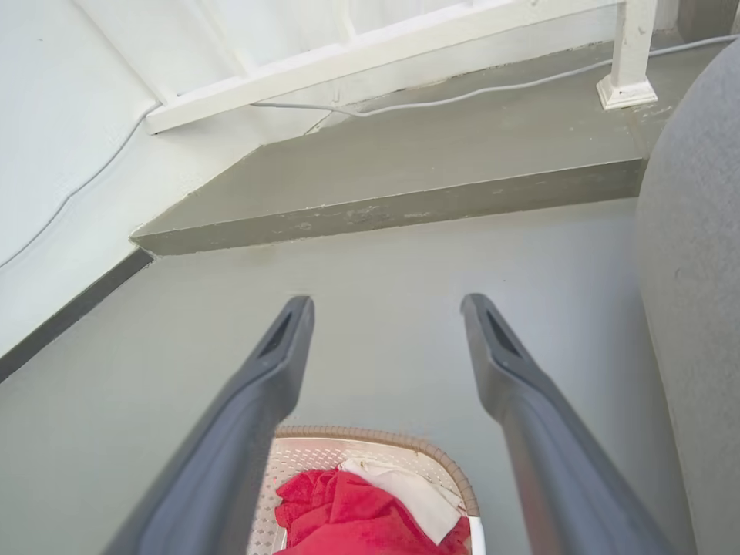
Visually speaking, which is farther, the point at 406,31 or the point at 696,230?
the point at 406,31

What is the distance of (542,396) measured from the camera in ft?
0.24

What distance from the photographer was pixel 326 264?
0.70 meters

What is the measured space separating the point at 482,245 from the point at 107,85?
74.2 cm

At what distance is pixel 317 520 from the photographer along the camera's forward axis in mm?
385

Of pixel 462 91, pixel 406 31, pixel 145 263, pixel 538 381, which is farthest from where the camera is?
pixel 145 263

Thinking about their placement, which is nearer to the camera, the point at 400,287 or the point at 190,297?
the point at 400,287

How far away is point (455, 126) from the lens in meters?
0.68

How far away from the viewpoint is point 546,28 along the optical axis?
2.273ft

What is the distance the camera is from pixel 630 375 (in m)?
0.41

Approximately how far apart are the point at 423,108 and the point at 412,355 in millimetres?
501

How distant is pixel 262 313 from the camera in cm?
68.2

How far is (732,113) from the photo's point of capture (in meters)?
0.22

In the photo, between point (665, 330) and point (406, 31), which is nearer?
point (665, 330)

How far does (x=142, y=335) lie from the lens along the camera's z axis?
775mm

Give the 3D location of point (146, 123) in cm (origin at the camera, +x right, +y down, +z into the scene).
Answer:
(-45.2, -31.1, 75.7)

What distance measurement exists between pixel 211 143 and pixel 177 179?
0.11 meters

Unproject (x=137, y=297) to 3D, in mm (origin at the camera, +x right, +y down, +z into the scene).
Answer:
(-528, 47, 860)

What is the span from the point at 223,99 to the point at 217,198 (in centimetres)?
22.6

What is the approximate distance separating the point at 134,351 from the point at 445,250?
0.64 meters

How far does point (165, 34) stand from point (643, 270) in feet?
2.78

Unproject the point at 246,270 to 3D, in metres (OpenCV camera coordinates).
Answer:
(-0.250, -0.013, 0.771)

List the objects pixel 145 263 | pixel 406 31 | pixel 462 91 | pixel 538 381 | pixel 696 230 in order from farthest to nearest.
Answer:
pixel 145 263 > pixel 462 91 > pixel 406 31 > pixel 696 230 > pixel 538 381
